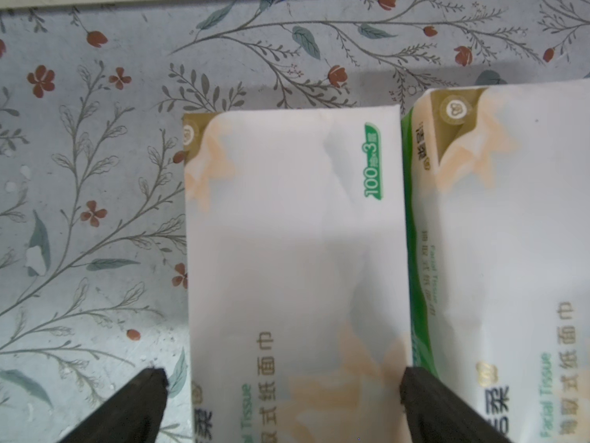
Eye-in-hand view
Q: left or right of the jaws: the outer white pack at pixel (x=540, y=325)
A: Right.
